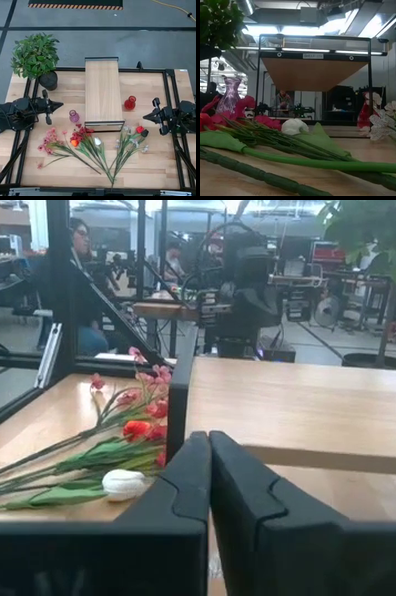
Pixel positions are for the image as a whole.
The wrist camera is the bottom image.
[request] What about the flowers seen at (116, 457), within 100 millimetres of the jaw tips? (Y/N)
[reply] N
